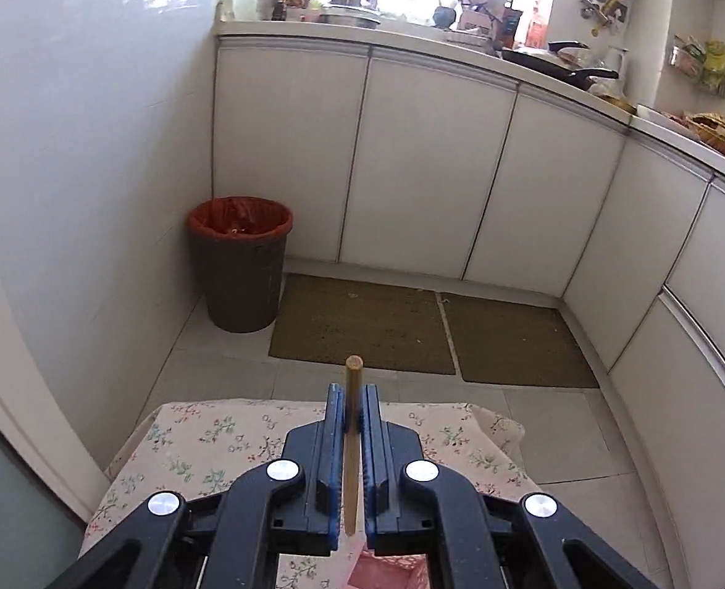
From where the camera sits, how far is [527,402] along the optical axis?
3.086 feet

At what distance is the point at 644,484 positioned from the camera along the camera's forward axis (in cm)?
70.4

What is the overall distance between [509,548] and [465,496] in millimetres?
17

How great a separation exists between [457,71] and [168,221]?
80.5 cm

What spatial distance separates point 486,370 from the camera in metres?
1.024

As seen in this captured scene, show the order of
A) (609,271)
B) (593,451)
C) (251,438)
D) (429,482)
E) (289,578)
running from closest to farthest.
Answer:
1. (429,482)
2. (289,578)
3. (251,438)
4. (593,451)
5. (609,271)

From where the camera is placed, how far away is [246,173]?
101.4 centimetres

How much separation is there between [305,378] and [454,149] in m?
0.718

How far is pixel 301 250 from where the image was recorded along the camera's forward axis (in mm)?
1170

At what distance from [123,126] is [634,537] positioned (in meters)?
1.378

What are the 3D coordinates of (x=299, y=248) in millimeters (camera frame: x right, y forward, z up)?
(-193, 1163, 143)

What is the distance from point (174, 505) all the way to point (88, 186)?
1.924ft

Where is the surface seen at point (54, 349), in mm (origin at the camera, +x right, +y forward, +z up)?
(-446, 414, -77)

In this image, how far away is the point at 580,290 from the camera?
1154mm

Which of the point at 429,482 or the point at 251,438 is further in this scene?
the point at 251,438

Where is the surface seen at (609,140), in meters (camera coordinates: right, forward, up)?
(0.752, 0.914, 0.473)

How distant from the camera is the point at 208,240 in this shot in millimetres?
814

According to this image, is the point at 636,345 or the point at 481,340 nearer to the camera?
the point at 636,345

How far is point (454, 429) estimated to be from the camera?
511 mm

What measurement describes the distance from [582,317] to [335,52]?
3.599 ft

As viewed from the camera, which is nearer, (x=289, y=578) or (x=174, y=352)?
(x=289, y=578)

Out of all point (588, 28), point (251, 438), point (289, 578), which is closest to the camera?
point (289, 578)

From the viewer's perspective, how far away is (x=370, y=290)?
48.88 inches
